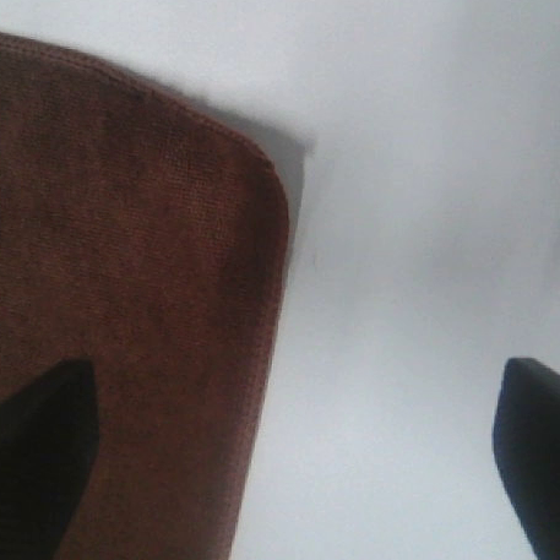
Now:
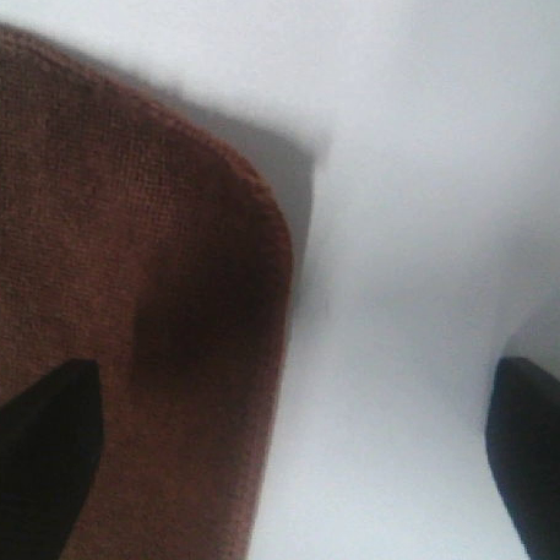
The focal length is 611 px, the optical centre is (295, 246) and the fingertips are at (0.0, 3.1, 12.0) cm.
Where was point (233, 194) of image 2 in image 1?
[245, 173]
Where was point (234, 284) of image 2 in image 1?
[246, 242]
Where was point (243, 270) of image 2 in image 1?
[252, 230]
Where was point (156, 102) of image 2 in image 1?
[189, 106]
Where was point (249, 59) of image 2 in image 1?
[259, 75]
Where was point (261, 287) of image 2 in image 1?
[264, 245]
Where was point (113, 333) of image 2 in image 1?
[147, 286]
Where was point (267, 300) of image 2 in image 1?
[268, 256]
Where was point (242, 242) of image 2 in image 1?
[252, 209]
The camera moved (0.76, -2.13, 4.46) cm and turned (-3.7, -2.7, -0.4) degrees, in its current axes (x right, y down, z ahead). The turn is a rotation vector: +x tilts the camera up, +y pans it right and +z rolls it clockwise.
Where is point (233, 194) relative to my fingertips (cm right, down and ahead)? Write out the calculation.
Match in image 1: (245, 173)
Lens distortion: small
Without the rotation = (245, 173) rotated by (3.7, 2.7, 0.4) degrees = (274, 133)
Parallax in y = 133 - 194 = -61 px
Pixels from centre = 133 - 246 = -113 px
Depth = (focal length · move down - pixels from centre · move ahead) / parallax = (611 · (-2.13) - (-113) · 4.46) / (-61) = (-1301.43 - (-503.98)) / (-61) = -797.45 / (-61) = 13.1 cm
Right of the camera = (x - centre x) · depth / focal length = (233 - 295) · 13.1 / 611 = -1.3 cm
Down from the camera = (y - centre y) · depth / focal length = (194 - 246) · 13.1 / 611 = -1.1 cm
From the fingertips = (right, down, depth) - fingertips = (-1.3, -1.1, 13.1) - (0.0, 3.1, 12.0) = (-1.3, -4.2, 1.1) cm
Between the fingers? no
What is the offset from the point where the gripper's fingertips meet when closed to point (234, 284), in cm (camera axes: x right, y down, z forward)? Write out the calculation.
Match in image 1: (246, 242)
Lens distortion: small
Without the rotation = (246, 242) rotated by (3.7, 2.7, 0.4) degrees = (275, 202)
Parallax in y = 202 - 284 = -82 px
Pixels from centre = 202 - 246 = -44 px
Depth = (focal length · move down - pixels from centre · move ahead) / parallax = (611 · (-2.13) - (-44) · 4.46) / (-82) = (-1301.43 - (-196.24)) / (-82) = -1105.19 / (-82) = 13.5 cm
Right of the camera = (x - centre x) · depth / focal length = (234 - 295) · 13.5 / 611 = -1.3 cm
Down from the camera = (y - centre y) · depth / focal length = (284 - 246) · 13.5 / 611 = 0.8 cm
From the fingertips = (right, down, depth) - fingertips = (-1.3, 0.8, 13.5) - (0.0, 3.1, 12.0) = (-1.3, -2.3, 1.5) cm
Between the fingers? no
